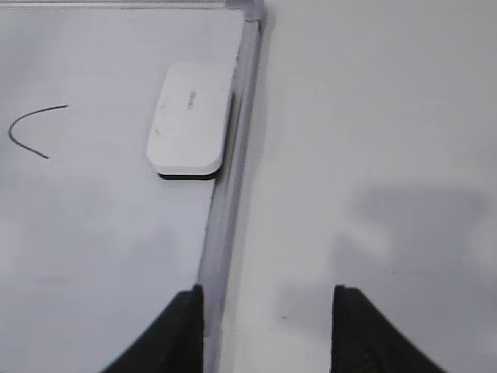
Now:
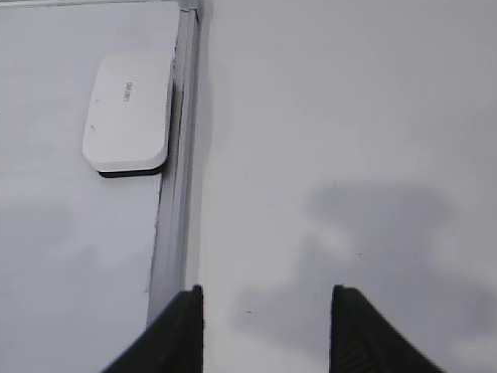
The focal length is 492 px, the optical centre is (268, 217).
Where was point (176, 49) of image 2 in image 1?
[238, 59]
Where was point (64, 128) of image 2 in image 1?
[130, 128]
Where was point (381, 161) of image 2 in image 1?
[427, 183]
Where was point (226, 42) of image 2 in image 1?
[286, 54]
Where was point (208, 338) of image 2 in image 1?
[247, 339]
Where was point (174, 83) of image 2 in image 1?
[234, 92]
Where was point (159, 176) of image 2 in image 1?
[212, 181]
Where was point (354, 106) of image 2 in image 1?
[405, 125]
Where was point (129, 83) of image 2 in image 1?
[193, 92]
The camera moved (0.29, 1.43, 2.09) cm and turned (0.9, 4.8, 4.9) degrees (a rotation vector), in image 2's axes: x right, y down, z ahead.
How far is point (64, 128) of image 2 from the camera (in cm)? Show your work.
In image 1: (130, 128)
Lens distortion: small
Corrected for the turn = (130, 128) rotated by (-0.9, -4.8, -4.9) degrees = (78, 148)
Parallax in y = 148 − 128 = 20 px
Pixels from centre = 148 − 217 = -69 px
Depth = (focal length × move down − pixels from centre × move ahead) ÷ parallax = (492 × 1.43 − (-69) × 2.09) ÷ 20 = (703.56 − (-144.21)) ÷ 20 = 847.77 ÷ 20 = 42.4 cm
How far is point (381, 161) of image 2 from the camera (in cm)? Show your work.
In image 1: (427, 183)
Lens distortion: small
Corrected for the turn = (427, 183) rotated by (-0.9, -4.8, -4.9) degrees = (379, 180)
Parallax in y = 180 − 161 = 19 px
Pixels from centre = 180 − 217 = -37 px
Depth = (focal length × move down − pixels from centre × move ahead) ÷ parallax = (492 × 1.43 − (-37) × 2.09) ÷ 19 = (703.56 − (-77.33)) ÷ 19 = 780.89 ÷ 19 = 41.1 cm
